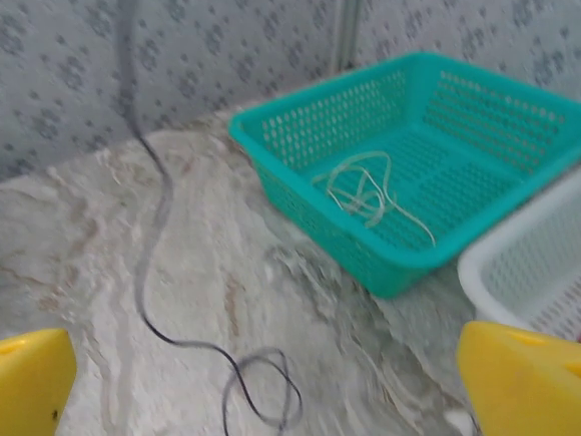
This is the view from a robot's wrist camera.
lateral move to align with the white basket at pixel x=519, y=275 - 8.5 inches to the right
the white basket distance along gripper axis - 7.7 inches
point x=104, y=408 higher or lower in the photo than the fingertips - lower
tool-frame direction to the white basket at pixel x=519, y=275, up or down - down
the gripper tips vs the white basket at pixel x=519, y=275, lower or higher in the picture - lower
